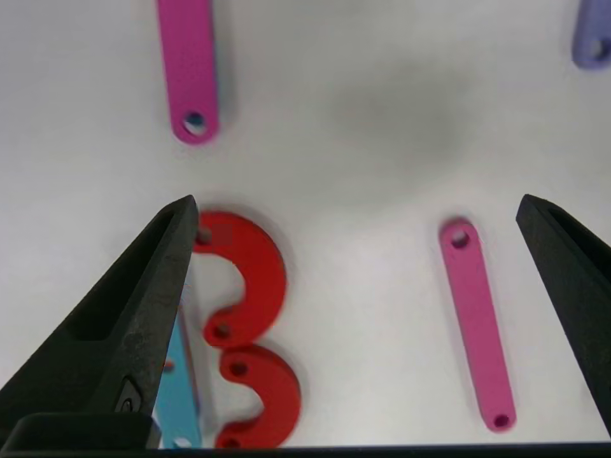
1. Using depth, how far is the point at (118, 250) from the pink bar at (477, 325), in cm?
It comes to 18.0 cm.
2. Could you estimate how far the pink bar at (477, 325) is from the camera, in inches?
It's about 7.9 in away.
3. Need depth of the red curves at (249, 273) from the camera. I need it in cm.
That's 19.6 cm.
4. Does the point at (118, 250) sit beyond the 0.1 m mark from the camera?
Yes
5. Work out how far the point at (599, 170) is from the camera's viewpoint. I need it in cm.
18.5 cm, roughly.
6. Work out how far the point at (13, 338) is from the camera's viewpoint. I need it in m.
Looks like 0.219 m.
